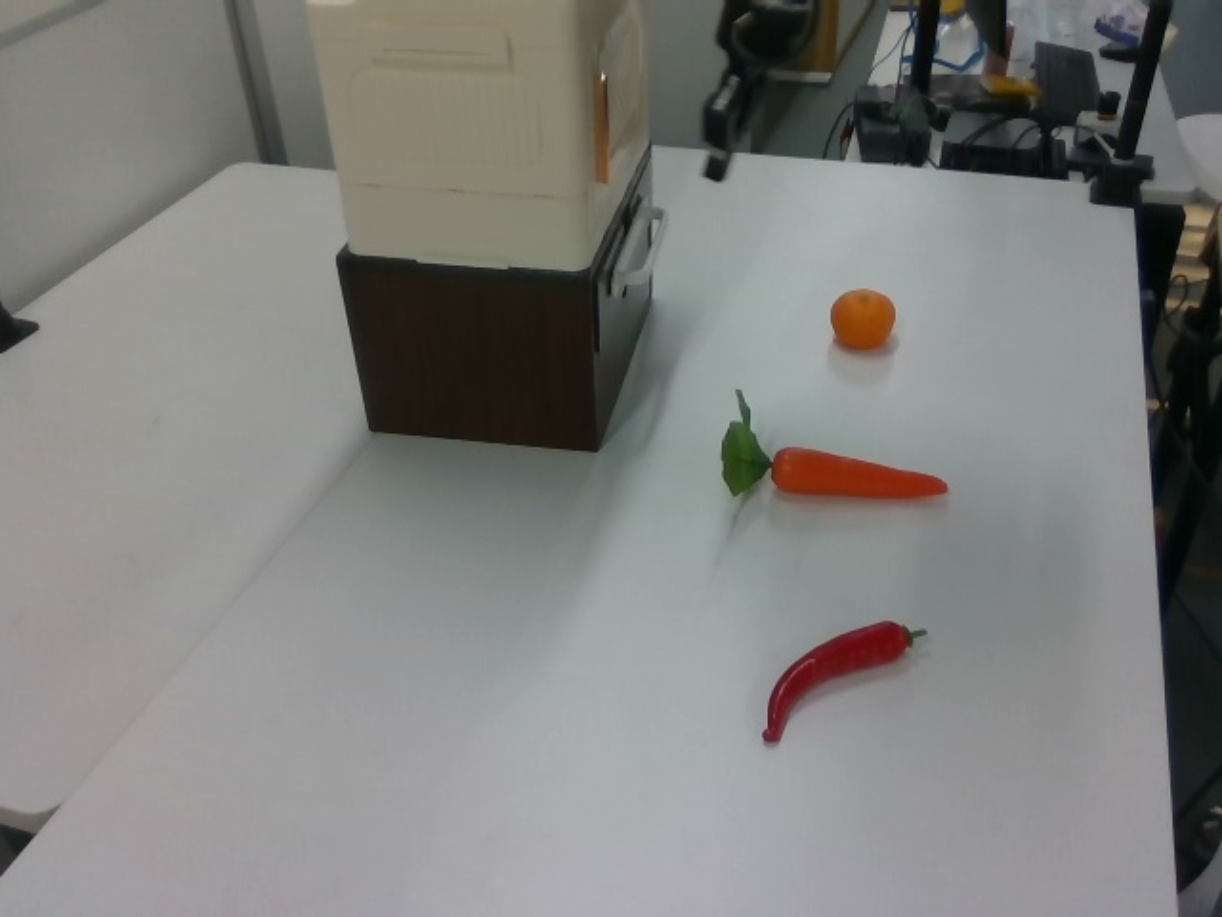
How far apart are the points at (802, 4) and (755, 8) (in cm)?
4.5
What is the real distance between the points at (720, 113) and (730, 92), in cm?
2.1
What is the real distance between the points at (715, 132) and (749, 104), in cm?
4.1
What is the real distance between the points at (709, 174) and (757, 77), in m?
0.105
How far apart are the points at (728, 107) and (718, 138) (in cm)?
5.0
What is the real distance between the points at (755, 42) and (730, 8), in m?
0.038
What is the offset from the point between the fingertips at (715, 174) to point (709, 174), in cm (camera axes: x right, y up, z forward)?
-0.6, -0.1, -0.6
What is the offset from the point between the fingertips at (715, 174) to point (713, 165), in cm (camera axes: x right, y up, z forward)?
-0.3, 0.5, -1.8
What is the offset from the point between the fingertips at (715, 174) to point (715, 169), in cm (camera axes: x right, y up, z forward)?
-0.2, 0.1, -1.9
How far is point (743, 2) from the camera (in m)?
1.021
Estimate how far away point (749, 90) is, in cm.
106.9
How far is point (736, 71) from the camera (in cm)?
104.5
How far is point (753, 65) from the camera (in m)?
1.039
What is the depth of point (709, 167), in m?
1.130
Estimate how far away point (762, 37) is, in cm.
102.2
